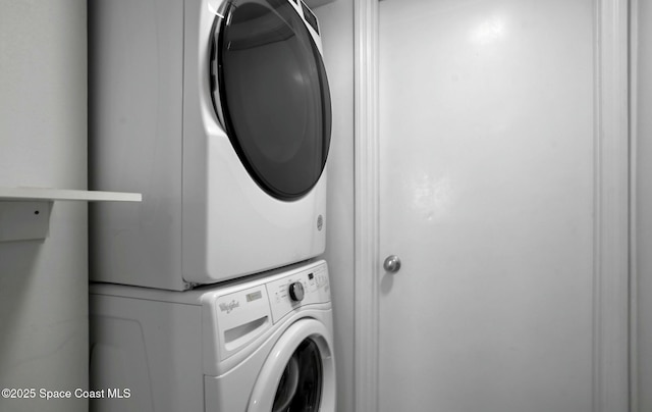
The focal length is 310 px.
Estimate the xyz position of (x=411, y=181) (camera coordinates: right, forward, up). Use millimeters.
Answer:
(347, 1270, 102)

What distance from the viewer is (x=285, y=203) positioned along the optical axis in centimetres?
89

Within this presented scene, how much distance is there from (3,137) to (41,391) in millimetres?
534

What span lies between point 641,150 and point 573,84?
11.5 inches

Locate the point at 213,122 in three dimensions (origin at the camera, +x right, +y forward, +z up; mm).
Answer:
(-242, 670, 179)

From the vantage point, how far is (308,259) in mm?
1116

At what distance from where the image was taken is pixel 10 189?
0.44 m

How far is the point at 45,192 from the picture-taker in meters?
0.47

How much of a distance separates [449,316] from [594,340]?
0.44m

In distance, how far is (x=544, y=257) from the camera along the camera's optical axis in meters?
1.09

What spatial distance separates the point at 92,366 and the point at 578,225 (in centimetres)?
151

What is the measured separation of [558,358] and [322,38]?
1.53 metres

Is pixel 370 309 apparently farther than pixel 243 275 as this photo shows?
Yes

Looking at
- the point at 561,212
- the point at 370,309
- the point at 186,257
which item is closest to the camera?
the point at 186,257

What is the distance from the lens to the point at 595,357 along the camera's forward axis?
1016mm

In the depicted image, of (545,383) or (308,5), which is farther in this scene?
(308,5)

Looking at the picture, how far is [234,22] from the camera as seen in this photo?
2.31 ft

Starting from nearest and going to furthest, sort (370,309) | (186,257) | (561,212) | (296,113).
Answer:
(186,257), (296,113), (561,212), (370,309)

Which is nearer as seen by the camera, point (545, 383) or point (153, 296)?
point (153, 296)

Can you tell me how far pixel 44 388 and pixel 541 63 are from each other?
1675 mm

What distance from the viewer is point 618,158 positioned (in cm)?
96

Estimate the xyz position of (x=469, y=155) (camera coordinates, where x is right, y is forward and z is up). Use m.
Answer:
(0.54, 1.18, 0.19)

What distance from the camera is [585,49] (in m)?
1.04
